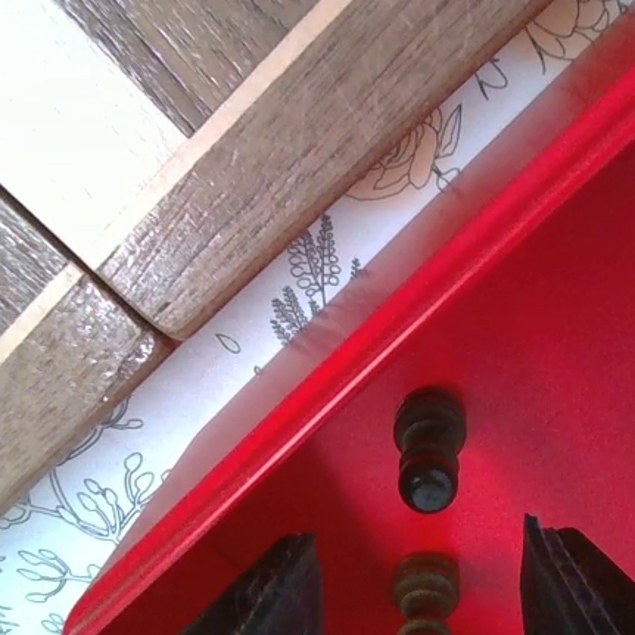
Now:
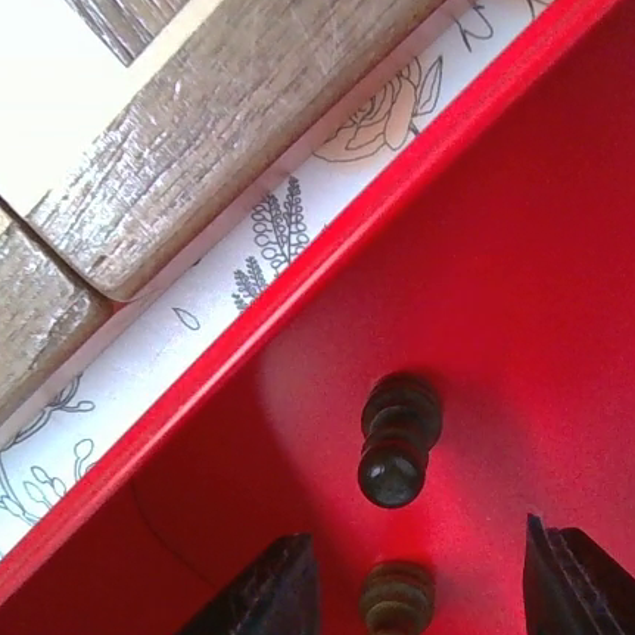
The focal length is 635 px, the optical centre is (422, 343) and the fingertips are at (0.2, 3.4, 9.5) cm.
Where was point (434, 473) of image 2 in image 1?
[463, 476]
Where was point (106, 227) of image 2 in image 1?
[170, 277]
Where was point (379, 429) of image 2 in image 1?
[413, 444]
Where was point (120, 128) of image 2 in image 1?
[182, 191]
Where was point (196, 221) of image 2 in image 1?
[251, 270]
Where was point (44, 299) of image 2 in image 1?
[114, 341]
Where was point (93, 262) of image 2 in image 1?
[158, 308]
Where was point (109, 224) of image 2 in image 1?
[173, 275]
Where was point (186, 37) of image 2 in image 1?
[242, 112]
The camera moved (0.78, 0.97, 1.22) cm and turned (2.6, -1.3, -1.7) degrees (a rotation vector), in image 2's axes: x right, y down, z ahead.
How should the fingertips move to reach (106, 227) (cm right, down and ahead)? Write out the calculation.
Match in image 1: (170, 277)
Lens distortion: small
With the camera's turn undone = (170, 277) rotated by (-2.6, 1.3, 1.7) degrees = (189, 299)
Shift in x = 189 − 106 = 83 px
Pixels from centre = 189 − 422 = -233 px
Depth = (focal length × move right − pixels from centre × move ahead) / shift = (635 × 0.78 − (-233) × 1.22) / 83 = (495.3 − (-284.26)) / 83 = 779.56 / 83 = 9.4 cm
Right of the camera = (x − centre x) × depth / focal length = (106 − 422) × 9.4 / 635 = -4.7 cm
Down from the camera = (y − centre y) × depth / focal length = (227 − 343) × 9.4 / 635 = -1.7 cm
From the fingertips = (right, down, depth) − fingertips = (-4.7, -1.7, 9.4) − (0.2, 3.4, 9.5) = (-4.9, -5.1, -0.1) cm
Is that point where the fingertips would close? no
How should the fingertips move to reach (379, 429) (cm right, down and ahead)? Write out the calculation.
Match in image 1: (413, 444)
Lens distortion: small
With the camera's turn undone = (413, 444) rotated by (-2.6, 1.3, 1.7) degrees = (424, 474)
Shift in x = 424 − 379 = 45 px
Pixels from centre = 424 − 422 = 2 px
Depth = (focal length × move right − pixels from centre × move ahead) / shift = (635 × 0.78 − 2 × 1.22) / 45 = (495.3 − 2.44) / 45 = 492.86 / 45 = 11.0 cm
Right of the camera = (x − centre x) × depth / focal length = (379 − 422) × 11.0 / 635 = -0.7 cm
Down from the camera = (y − centre y) × depth / focal length = (429 − 343) × 11.0 / 635 = 1.5 cm
From the fingertips = (right, down, depth) − fingertips = (-0.7, 1.5, 11.0) − (0.2, 3.4, 9.5) = (-0.9, -1.9, 1.5) cm
Is that point where the fingertips would close? no
